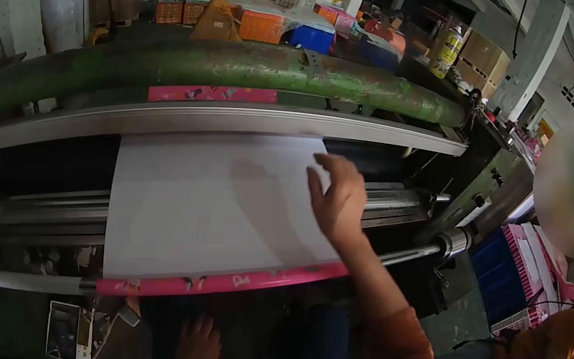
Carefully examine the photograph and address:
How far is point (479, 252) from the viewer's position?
1.685 metres

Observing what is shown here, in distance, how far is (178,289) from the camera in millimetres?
314

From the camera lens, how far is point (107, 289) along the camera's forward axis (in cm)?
27.0

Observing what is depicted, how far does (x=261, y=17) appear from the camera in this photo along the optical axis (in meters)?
3.063

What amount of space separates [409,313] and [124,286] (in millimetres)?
403

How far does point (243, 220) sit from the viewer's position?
1.463ft

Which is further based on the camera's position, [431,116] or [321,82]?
[431,116]

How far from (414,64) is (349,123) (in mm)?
460

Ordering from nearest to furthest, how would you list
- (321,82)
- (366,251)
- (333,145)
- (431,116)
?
(366,251), (321,82), (431,116), (333,145)

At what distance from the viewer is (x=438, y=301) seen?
0.614m

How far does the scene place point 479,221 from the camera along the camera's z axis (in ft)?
6.117

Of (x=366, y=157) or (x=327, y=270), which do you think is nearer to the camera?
(x=327, y=270)

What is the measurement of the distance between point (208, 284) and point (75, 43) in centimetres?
283.9

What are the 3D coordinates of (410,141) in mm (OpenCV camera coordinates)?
(254, -82, 480)

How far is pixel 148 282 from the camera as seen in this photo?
30.4cm

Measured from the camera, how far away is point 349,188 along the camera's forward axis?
33.1cm

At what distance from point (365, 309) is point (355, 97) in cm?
34.7

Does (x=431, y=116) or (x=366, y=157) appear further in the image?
(x=366, y=157)

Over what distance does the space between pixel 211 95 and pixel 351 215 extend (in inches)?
28.18

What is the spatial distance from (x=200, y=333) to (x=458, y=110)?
2.616 ft

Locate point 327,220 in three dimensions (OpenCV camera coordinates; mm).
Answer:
(54, 54, 337)

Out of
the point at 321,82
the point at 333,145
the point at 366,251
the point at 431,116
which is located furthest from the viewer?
the point at 333,145

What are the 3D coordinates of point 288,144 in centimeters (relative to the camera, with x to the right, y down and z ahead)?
(0.4, -8.2, 59.8)
